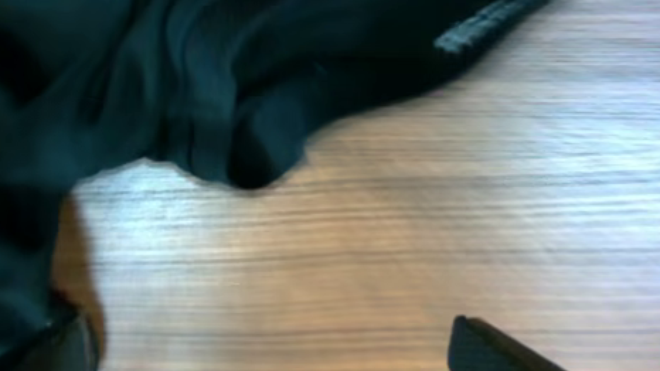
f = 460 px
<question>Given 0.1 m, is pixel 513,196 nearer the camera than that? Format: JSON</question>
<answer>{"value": false}</answer>
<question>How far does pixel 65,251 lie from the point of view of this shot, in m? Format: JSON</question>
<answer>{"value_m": 0.186}</answer>
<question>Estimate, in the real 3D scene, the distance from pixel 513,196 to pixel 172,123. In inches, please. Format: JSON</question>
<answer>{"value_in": 4.7}</answer>
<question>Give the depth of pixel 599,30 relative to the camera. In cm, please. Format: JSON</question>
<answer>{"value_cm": 13.7}</answer>
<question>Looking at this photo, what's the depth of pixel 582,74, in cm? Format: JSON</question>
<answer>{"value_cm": 14.4}</answer>
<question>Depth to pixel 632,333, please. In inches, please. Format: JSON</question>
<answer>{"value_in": 8.1}</answer>
